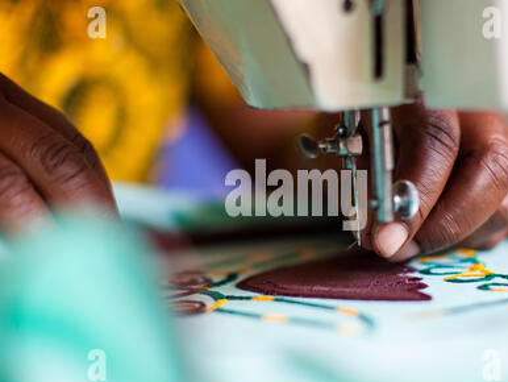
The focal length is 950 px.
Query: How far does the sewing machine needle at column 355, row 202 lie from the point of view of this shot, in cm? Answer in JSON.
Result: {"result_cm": 28.8}
